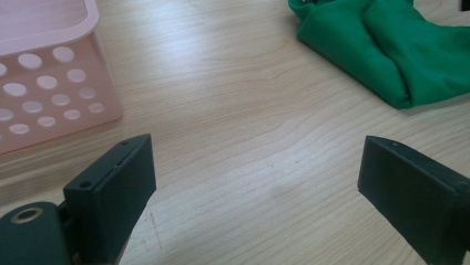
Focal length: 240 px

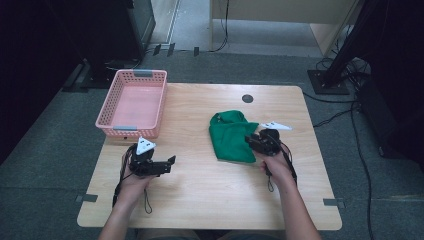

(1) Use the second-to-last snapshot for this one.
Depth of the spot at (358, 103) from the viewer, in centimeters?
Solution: 22.1 cm
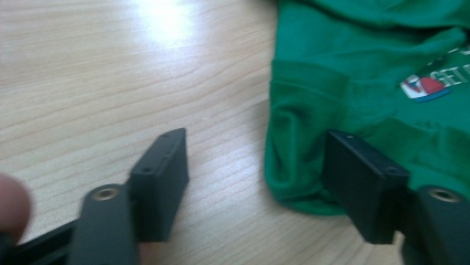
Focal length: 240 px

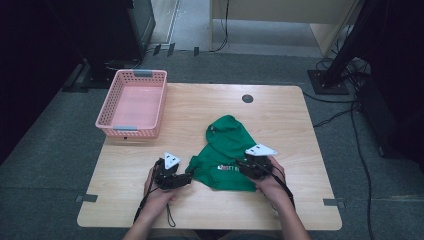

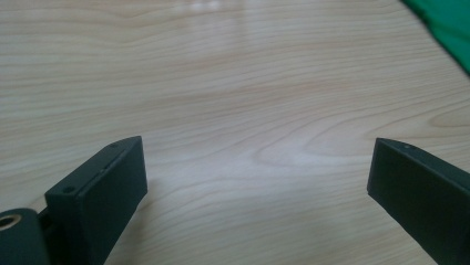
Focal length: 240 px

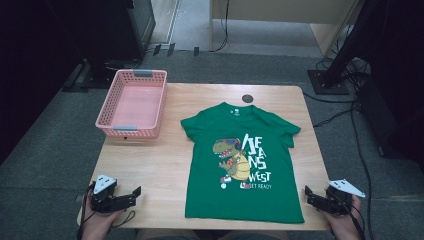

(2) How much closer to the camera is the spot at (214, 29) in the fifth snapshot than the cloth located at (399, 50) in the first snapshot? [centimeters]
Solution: 5.9 cm
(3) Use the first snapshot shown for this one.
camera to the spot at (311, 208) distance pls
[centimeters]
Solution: 16.2 cm
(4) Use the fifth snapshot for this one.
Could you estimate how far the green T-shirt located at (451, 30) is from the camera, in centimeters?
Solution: 20.1 cm
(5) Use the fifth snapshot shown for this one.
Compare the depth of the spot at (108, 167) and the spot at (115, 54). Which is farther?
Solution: the spot at (115, 54)
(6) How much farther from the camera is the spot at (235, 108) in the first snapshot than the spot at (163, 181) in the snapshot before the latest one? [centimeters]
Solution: 9.5 cm
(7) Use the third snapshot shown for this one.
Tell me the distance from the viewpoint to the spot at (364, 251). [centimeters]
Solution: 9.9 cm
